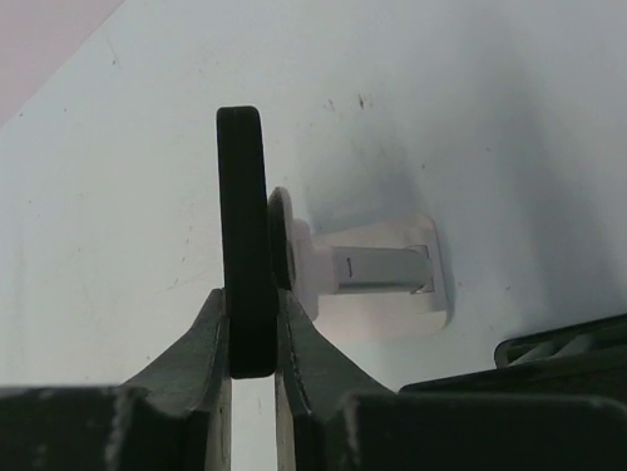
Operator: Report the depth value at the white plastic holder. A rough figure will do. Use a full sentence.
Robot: From the lens, the white plastic holder is about 9 inches away.
